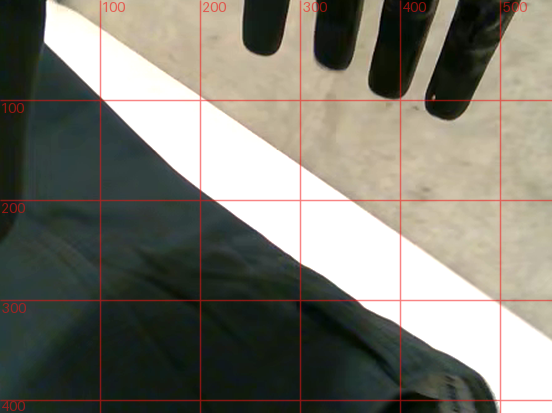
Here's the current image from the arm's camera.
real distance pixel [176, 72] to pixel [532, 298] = 66.8 centimetres
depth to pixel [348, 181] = 77.0 centimetres
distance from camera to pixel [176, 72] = 86.2 centimetres
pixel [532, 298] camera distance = 68.9 centimetres
